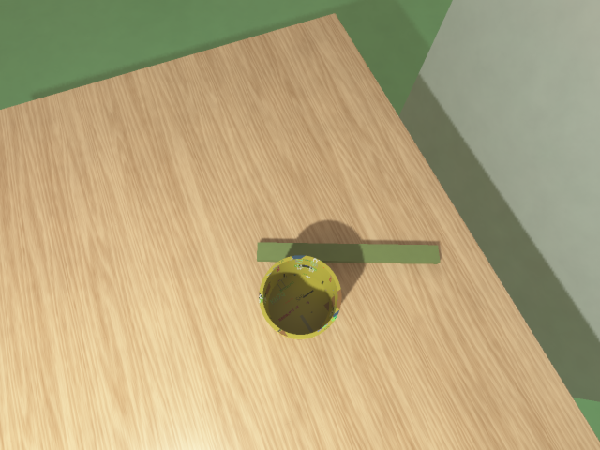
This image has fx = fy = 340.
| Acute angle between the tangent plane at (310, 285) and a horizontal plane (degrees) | 0 |
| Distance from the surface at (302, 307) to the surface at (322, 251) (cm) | 8.6 |
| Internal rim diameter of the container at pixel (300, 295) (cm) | 8.9 |
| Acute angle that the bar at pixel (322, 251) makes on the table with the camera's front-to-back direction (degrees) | 86 |
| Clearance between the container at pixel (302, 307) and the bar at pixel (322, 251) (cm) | 1.4 |
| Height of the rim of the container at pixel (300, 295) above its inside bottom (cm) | 8.2 |
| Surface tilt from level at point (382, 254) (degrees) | 0 |
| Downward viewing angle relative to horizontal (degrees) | 70 |
